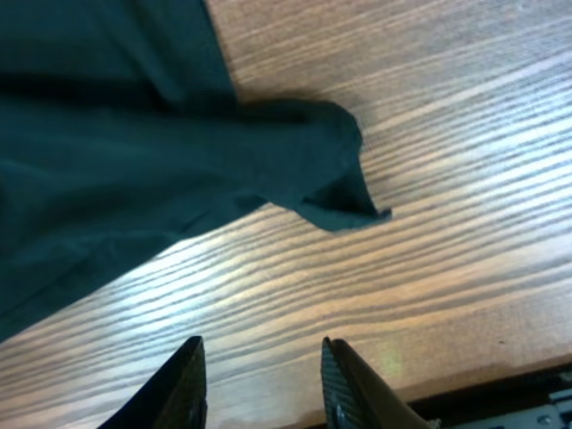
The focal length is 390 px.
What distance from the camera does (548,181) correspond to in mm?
212

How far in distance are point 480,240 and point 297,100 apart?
137mm

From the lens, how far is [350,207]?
0.213 meters

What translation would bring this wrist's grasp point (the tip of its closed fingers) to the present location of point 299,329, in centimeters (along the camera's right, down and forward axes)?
(1.3, 4.3, 16.8)

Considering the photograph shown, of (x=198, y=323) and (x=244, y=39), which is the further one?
(x=198, y=323)

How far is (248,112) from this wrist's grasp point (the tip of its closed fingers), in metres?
0.126

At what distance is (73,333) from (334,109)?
0.227 m

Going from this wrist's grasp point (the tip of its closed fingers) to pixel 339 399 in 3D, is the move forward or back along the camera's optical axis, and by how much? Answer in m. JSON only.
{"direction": "back", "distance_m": 0.017}

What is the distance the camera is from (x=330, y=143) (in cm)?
19.0

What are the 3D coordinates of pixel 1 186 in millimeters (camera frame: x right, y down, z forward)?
(-155, -15, 203)

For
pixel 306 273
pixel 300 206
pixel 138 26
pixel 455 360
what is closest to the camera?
pixel 138 26

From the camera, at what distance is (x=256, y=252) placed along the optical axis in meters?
0.230

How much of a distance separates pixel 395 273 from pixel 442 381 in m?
0.117

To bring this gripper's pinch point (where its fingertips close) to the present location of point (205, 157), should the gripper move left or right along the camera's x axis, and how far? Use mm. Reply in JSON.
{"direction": "left", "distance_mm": 37}

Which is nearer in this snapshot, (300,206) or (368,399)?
(368,399)

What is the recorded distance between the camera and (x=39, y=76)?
0.176m

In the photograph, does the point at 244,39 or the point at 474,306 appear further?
the point at 474,306

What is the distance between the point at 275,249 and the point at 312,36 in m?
0.117

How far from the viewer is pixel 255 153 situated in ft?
0.627

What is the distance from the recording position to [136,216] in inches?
8.26

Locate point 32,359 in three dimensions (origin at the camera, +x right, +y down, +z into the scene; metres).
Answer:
(-0.184, 0.105, 0.272)

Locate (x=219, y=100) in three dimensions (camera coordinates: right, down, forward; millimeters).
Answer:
(-32, -55, 184)

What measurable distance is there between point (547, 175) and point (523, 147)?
0.080 feet

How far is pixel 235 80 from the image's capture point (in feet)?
0.590

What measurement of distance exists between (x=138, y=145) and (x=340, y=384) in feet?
0.511

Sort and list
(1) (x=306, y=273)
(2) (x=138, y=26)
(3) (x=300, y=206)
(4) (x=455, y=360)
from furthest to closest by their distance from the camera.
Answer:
(4) (x=455, y=360) → (1) (x=306, y=273) → (3) (x=300, y=206) → (2) (x=138, y=26)

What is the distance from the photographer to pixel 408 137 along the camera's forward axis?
0.645 feet
